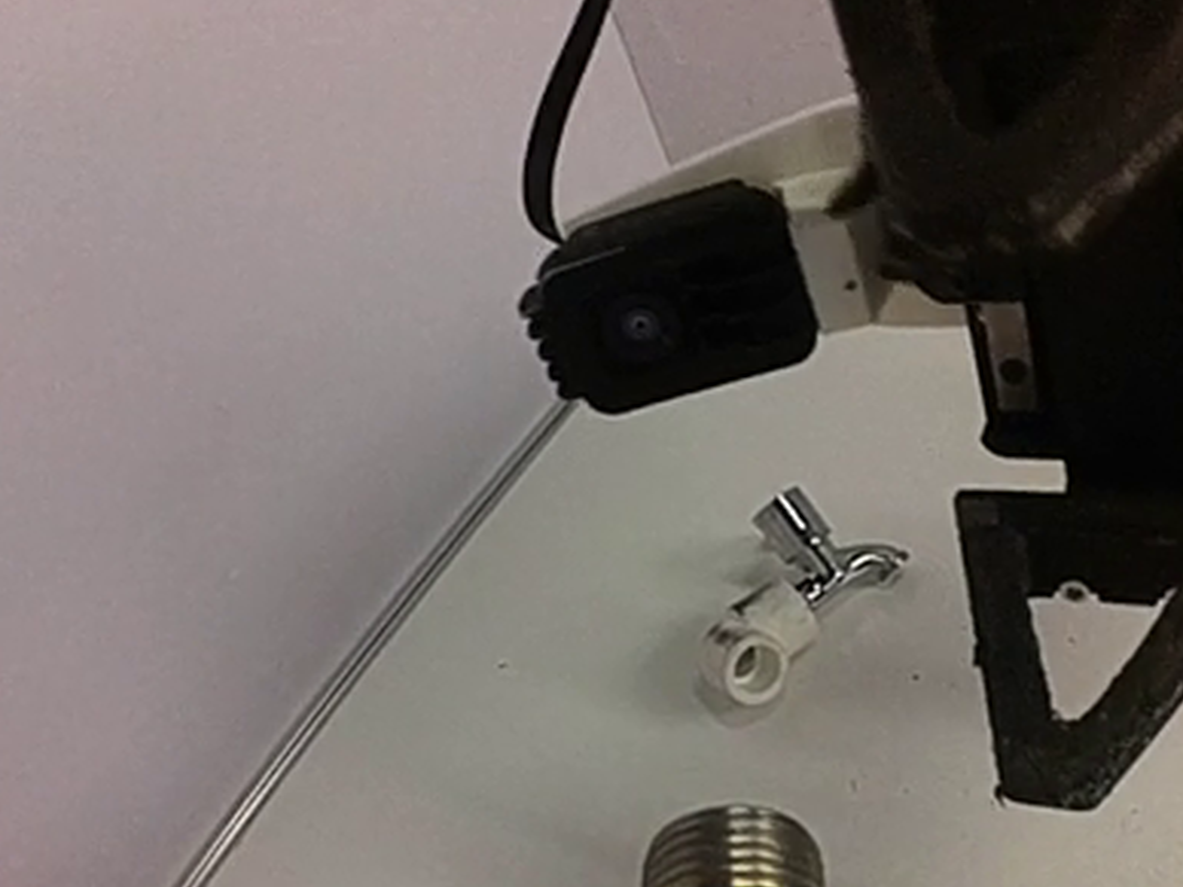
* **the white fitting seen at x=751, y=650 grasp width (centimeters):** 4.0
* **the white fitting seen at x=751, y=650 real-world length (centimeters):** 6.2
